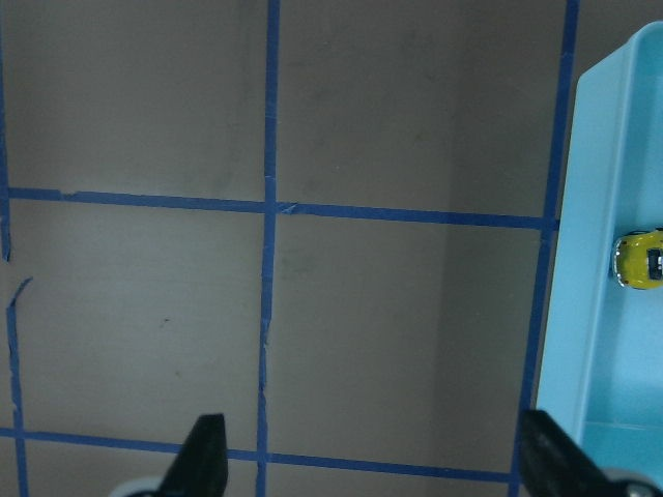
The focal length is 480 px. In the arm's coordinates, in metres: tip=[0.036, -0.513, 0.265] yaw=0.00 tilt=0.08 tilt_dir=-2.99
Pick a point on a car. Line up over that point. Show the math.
Car: at (638, 249)
Where the gripper would land: (371, 282)
Error right in the picture ≈ 0.212 m
Error up in the picture ≈ 0.032 m
Picture right, in the arm's axes = (cos(yaw), sin(yaw)) = (cos(0.00), sin(0.00)) = (1.000, 0.000)
Picture up, in the arm's axes = (-sin(yaw), cos(yaw)) = (0.000, 1.000)
Move = error right · picture right + error up · picture up = 0.212 · (1.000, 0.000) + 0.032 · (0.000, 1.000) = (0.212, 0.032) m
Goal = tip + move = (0.036, -0.513) + (0.212, 0.032) = (0.248, -0.481) m
Length of the move = √(0.212² + 0.032²) = 0.214 m
Lined up before moving (within 0.02 m)? 0.214 ≥ 0.02, so no
